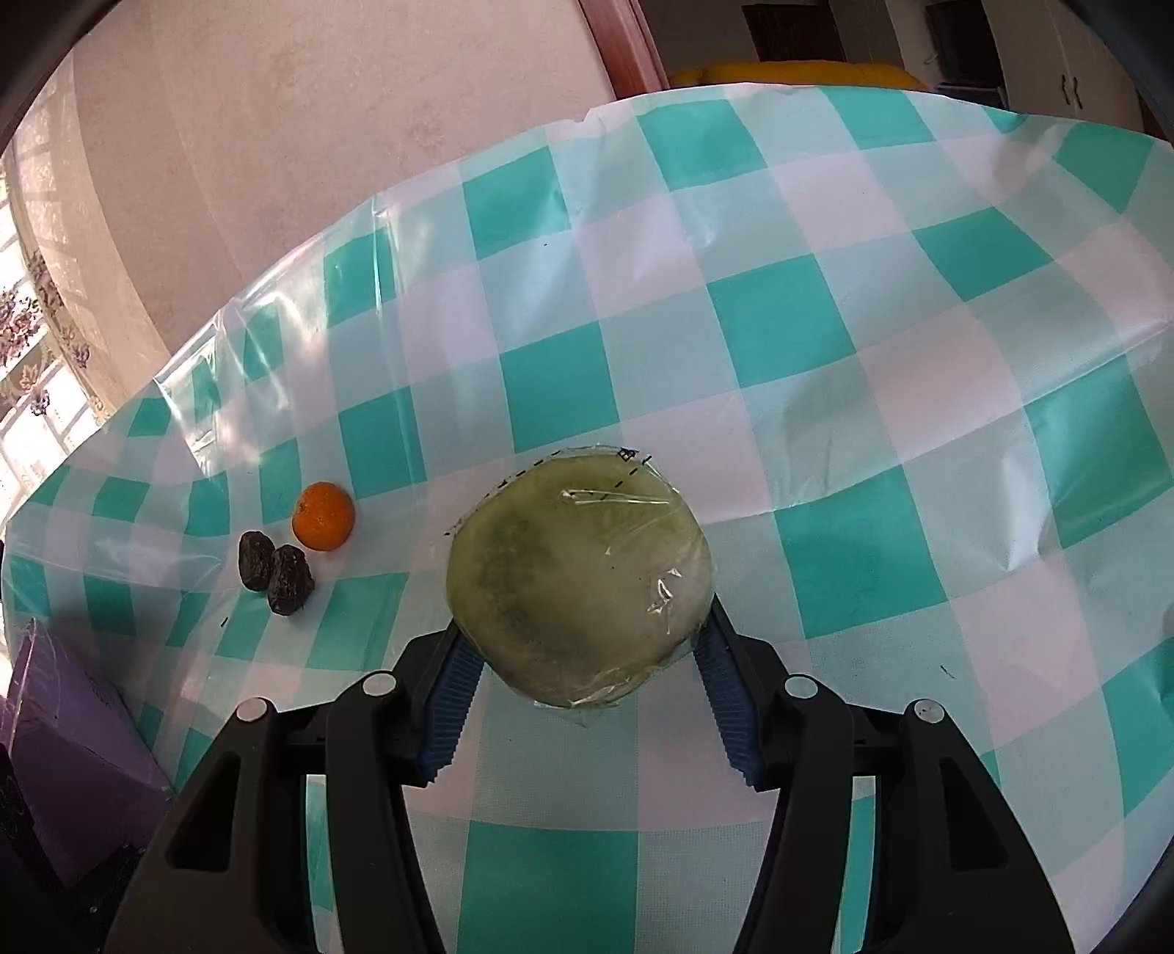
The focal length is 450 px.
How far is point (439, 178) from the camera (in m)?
0.220
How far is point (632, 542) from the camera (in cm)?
10.0
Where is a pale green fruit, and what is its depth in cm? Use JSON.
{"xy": [580, 574], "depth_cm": 9.5}
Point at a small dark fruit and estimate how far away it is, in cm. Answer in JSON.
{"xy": [291, 584], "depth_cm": 20.8}
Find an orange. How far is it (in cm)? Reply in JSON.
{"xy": [323, 511], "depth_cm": 23.1}
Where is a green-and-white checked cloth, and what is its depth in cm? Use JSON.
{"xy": [878, 323], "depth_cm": 16.1}
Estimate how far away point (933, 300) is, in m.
0.141
